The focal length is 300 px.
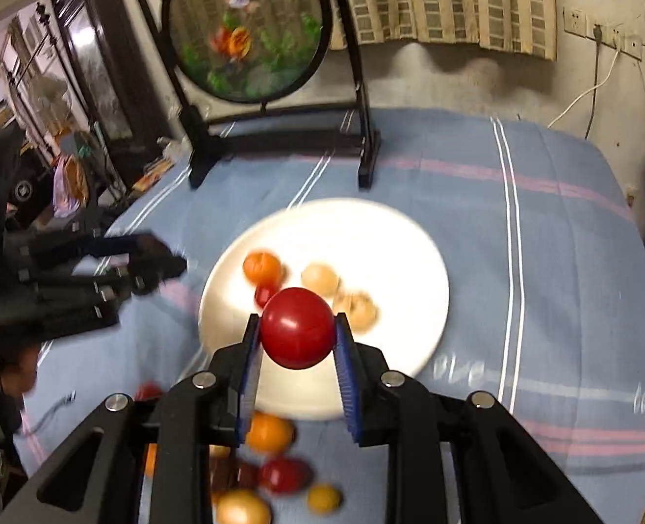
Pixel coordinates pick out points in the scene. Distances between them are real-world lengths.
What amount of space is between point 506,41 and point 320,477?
3.167ft

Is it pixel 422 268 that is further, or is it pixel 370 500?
pixel 422 268

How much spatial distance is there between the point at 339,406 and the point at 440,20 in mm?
949

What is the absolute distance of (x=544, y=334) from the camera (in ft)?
0.751

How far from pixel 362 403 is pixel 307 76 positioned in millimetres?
448

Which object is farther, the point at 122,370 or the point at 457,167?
the point at 457,167

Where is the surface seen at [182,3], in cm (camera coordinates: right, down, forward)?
(-21.9, -41.8, 31.2)

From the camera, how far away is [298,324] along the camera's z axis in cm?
10.5

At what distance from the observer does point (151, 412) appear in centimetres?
6.4

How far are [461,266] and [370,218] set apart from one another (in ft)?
0.400

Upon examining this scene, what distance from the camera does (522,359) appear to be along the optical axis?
0.736 ft

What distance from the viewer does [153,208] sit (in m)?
0.517

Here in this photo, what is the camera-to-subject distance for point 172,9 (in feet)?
1.055

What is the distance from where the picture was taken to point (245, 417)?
0.071 m

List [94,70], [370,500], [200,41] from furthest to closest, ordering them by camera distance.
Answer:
1. [94,70]
2. [200,41]
3. [370,500]

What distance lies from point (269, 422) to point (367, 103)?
1.378 feet

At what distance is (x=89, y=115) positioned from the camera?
52.64 inches

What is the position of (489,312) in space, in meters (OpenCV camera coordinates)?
(0.166, 0.051, 0.264)

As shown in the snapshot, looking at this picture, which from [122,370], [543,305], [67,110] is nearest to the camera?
[543,305]

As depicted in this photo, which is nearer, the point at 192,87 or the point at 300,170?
the point at 300,170

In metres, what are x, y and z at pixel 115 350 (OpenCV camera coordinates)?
(-0.274, 0.124, 0.322)

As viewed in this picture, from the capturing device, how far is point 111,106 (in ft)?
4.005

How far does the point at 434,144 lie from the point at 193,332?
457mm
